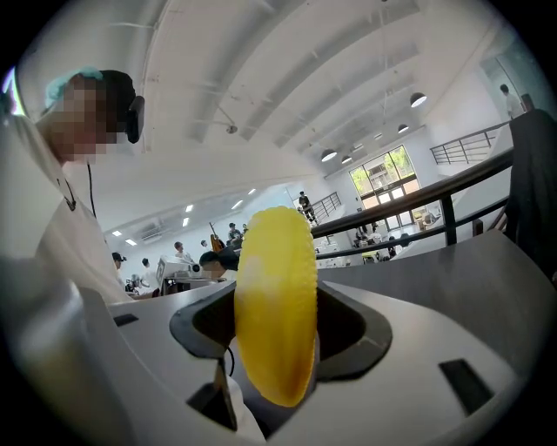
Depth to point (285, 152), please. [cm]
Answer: Around 463 centimeters
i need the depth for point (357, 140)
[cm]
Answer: Around 475 centimeters
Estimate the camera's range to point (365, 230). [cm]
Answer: Around 615 centimeters
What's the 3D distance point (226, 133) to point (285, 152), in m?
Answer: Around 2.47 meters
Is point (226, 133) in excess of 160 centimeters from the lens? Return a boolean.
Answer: True
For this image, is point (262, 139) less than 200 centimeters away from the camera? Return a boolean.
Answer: False
